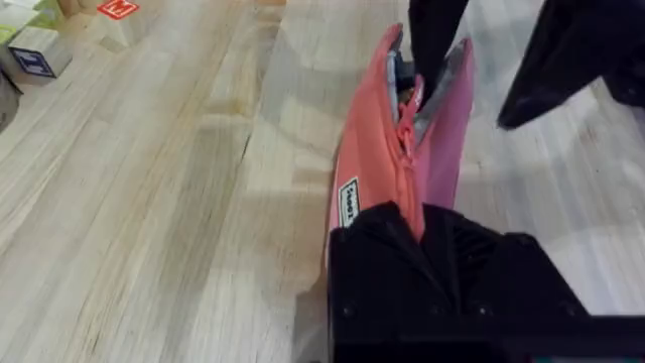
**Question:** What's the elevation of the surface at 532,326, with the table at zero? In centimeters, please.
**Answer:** around 17.5 centimeters

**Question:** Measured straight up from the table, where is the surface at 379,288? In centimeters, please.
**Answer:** around 16.0 centimeters

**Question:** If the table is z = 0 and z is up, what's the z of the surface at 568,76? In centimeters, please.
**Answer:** around 16.4 centimeters

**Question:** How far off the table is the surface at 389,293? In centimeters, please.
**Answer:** around 16.2 centimeters

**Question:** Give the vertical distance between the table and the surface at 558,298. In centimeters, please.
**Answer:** around 16.8 centimeters

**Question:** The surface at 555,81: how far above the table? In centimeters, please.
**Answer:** around 16.1 centimeters

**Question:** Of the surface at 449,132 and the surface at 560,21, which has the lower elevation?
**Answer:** the surface at 449,132

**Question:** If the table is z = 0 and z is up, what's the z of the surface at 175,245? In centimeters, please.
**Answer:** around 0.0 centimeters

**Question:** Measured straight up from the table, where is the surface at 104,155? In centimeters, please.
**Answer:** around 0.0 centimeters

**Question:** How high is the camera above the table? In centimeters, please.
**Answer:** around 25.4 centimeters

